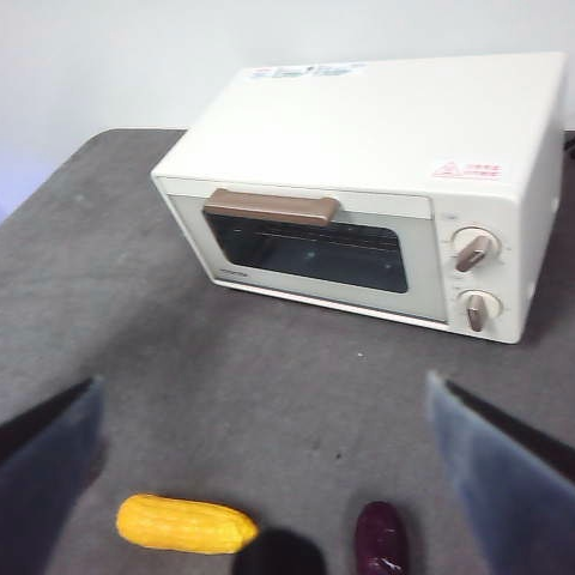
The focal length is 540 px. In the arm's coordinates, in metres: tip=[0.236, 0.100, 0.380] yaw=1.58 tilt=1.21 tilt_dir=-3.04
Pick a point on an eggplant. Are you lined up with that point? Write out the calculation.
Eggplant: pixel (382, 539)
Going straight down, the gripper lands: below the picture
Gap right in the picture: about 0.011 m
Gap up in the picture: about 0.093 m
Picture right, in the arm's axes = (cos(yaw), sin(yaw)) = (cos(1.58), sin(1.58)) = (-0.009, 1.000)
Picture up, in the arm's axes = (-sin(yaw), cos(yaw)) = (-1.000, -0.009)
Move = gap right * picture right + gap up * picture up = 0.011 * (-0.009, 1.000) + 0.093 * (-1.000, -0.009) = (-0.093, 0.010) m
Goal = tip + move = (0.236, 0.100) + (-0.093, 0.010) = (0.143, 0.110) m
Distance to move = sqrt((-0.093)^2 + 0.010^2) = 0.094 m
Lined up (within 0.02 m)? 0.094 >= 0.02, so no
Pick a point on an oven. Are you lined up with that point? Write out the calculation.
Oven: pixel (370, 192)
Going straight down, the gripper lands: below the picture
Gap right in the picture: about 0.047 m
Gap up in the picture: about 0.297 m
Picture right, in the arm's axes = (cos(yaw), sin(yaw)) = (cos(1.58), sin(1.58)) = (-0.009, 1.000)
Picture up, in the arm's axes = (-sin(yaw), cos(yaw)) = (-1.000, -0.009)
Move = gap right * picture right + gap up * picture up = 0.047 * (-0.009, 1.000) + 0.297 * (-1.000, -0.009) = (-0.297, 0.044) m
Goal = tip + move = (0.236, 0.100) + (-0.297, 0.044) = (-0.061, 0.144) m
Distance to move = sqrt((-0.297)^2 + 0.044^2) = 0.300 m
Lined up (within 0.02 m)? 0.300 >= 0.02, so no
